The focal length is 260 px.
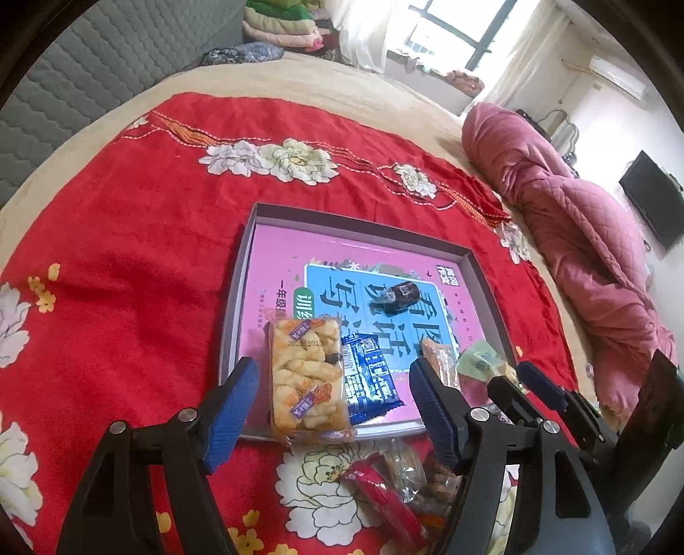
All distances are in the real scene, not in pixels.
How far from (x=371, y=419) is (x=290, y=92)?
770 mm

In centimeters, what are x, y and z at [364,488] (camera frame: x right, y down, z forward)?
(2.0, 14.3, 15.3)

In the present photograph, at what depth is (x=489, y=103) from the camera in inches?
22.67

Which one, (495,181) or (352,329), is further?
(495,181)

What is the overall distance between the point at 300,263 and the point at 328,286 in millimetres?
38

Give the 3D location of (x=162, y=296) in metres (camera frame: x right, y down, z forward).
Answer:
(-0.150, 0.004, 0.191)

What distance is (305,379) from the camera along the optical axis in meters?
0.154

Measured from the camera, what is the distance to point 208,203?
0.862ft

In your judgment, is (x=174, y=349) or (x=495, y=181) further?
(x=495, y=181)

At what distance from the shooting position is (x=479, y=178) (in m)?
0.674

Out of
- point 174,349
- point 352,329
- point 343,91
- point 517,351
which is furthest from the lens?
point 343,91

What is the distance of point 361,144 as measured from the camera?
18.01 inches

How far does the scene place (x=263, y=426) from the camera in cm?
16.7

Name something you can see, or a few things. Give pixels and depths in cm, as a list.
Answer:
- grey-rimmed tray [232,308]: 19.5 cm
- red packet [380,494]: 14.8 cm
- yellow biscuit pack [305,375]: 15.5 cm
- dark candy [399,294]: 25.3 cm
- blue pack [370,375]: 19.8 cm

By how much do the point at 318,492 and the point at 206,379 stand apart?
12.0 centimetres

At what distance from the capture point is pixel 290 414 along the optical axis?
14.0 cm

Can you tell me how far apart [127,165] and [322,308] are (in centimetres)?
33.6

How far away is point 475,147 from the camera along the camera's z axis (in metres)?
0.641
